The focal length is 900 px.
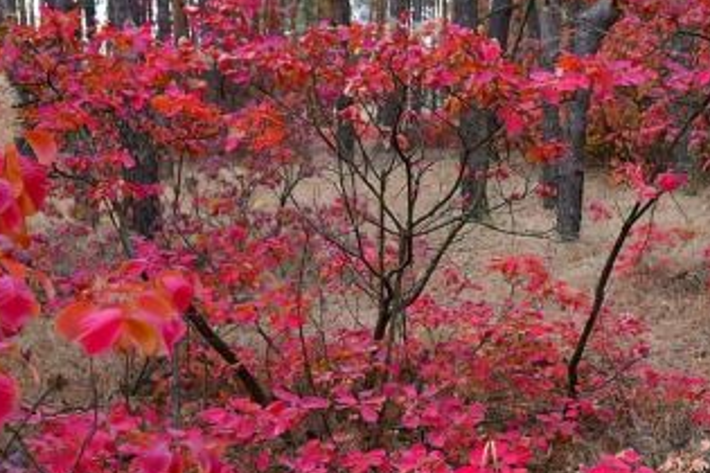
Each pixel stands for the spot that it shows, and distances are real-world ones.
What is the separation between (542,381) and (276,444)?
1.33m

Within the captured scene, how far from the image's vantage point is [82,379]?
17.1 feet

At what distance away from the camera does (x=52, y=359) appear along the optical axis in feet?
17.8

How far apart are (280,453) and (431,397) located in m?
0.71

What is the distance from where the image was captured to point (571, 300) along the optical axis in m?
4.75

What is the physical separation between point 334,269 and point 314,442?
120cm

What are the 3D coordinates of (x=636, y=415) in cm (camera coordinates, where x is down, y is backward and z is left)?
(88, -430, -138)

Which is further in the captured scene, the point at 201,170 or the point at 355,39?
the point at 201,170

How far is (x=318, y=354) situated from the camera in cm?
431

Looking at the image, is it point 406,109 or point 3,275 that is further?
point 406,109

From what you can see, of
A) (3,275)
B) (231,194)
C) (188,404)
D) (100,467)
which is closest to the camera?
(3,275)

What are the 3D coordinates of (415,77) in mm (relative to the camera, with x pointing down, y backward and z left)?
(-629, -3567, -245)

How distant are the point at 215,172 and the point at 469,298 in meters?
1.95

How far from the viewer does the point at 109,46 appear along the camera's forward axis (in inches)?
161

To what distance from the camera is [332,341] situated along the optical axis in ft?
16.1

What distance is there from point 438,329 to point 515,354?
792 millimetres

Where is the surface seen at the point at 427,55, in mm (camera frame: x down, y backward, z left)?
(-690, -3423, -278)

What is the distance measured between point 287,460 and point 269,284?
7.32 ft

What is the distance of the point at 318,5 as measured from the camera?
27.0 metres

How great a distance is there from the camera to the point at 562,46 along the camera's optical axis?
824 cm

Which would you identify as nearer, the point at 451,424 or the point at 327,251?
the point at 451,424

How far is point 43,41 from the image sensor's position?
418 cm

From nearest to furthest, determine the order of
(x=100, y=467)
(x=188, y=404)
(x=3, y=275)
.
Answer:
(x=3, y=275) → (x=100, y=467) → (x=188, y=404)
